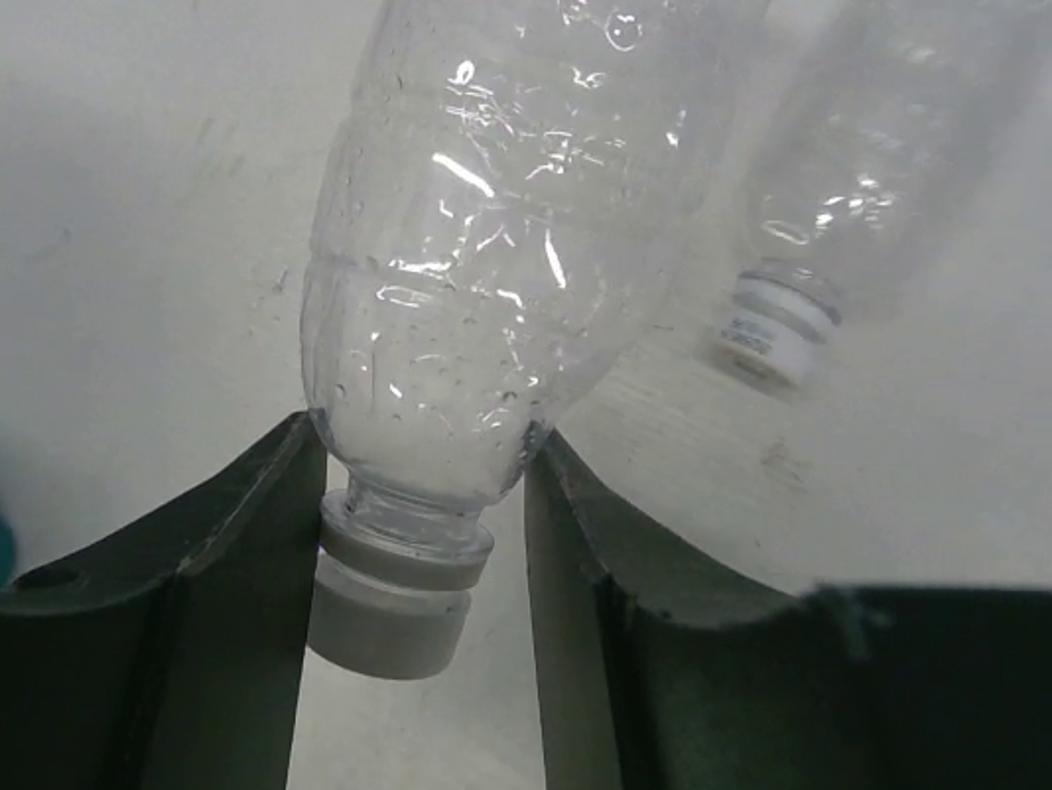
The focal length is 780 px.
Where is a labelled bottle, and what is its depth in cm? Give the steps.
Position in the image: (907, 97)
Endpoints: (809, 59), (990, 165)
Apparent span = √((990 - 809)² + (165 - 59)²) = 210 px
Real span ≈ 7.1 cm
Distance from the camera = focal length · real span / apparent span = 780 · 7.1 / 210 = 26.4 cm
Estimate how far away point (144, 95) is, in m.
0.32
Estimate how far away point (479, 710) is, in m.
0.27
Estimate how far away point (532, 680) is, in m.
0.27
